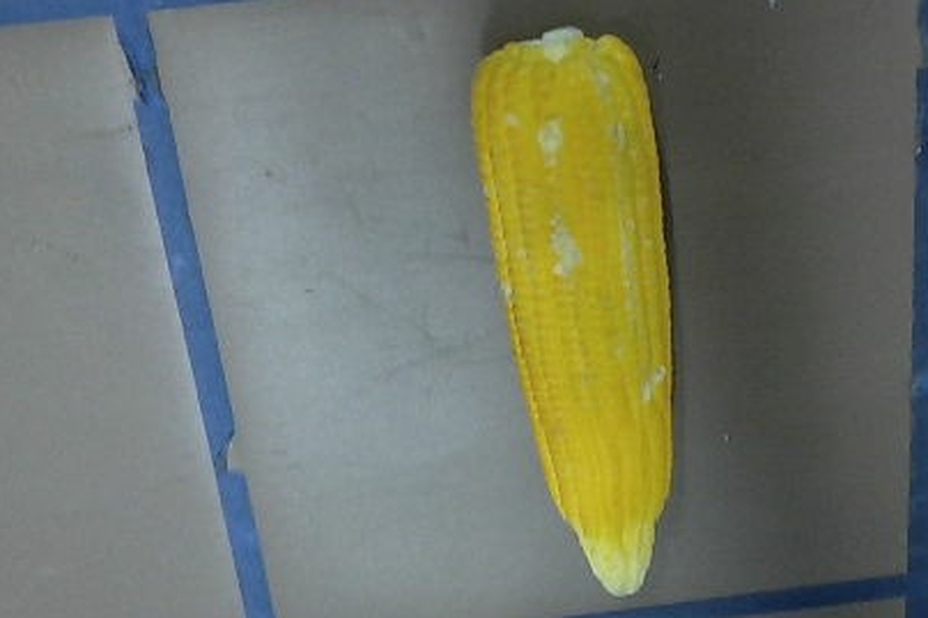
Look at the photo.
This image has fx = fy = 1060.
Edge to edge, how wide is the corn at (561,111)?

Probably around 5 cm.

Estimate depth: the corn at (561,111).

Depth: 28 cm.

